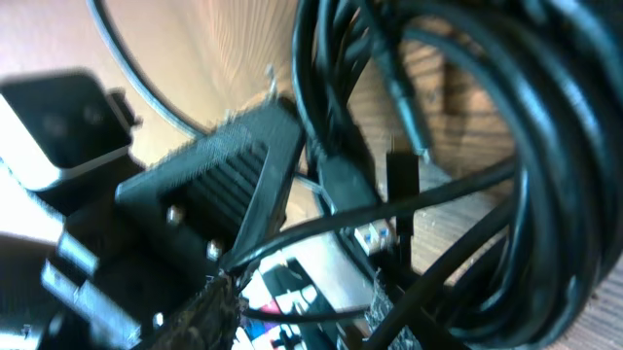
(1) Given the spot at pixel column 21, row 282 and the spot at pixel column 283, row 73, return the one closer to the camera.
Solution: spot at pixel column 21, row 282
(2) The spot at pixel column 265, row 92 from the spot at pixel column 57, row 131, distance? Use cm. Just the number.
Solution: 20.8
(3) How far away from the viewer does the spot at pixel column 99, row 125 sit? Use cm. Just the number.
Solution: 14.7
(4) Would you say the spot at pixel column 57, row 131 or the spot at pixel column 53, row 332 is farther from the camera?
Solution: spot at pixel column 53, row 332
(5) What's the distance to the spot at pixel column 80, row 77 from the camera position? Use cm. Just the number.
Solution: 14.5
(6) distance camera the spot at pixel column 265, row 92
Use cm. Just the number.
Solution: 31.9
